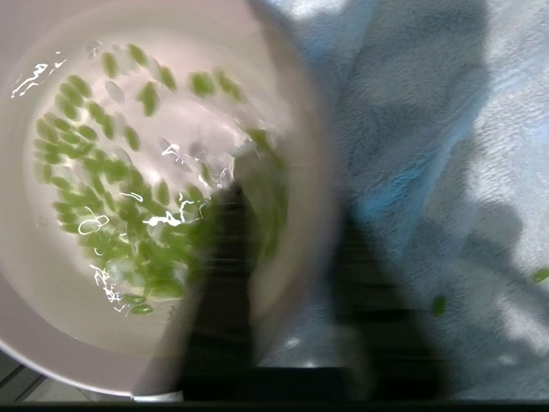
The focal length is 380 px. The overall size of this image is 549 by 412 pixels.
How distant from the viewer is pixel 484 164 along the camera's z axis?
126 mm

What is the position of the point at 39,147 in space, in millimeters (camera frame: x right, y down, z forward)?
(-85, -21, 131)

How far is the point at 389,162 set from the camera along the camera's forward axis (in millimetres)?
128

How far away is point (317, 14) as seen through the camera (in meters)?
0.116

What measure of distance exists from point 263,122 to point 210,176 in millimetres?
26

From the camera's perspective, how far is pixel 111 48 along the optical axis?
0.120 meters

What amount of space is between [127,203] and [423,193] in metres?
0.105

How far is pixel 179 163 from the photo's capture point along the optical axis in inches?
5.17

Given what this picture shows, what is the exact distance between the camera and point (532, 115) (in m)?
0.122

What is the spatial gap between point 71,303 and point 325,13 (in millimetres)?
135

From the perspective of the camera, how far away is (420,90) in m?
0.122

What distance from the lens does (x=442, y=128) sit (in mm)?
124

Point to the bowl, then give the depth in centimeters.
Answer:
(115, 193), 13.5 centimeters

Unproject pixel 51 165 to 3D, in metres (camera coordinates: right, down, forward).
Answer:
(-0.082, -0.015, 0.133)

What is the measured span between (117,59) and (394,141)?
0.096 metres
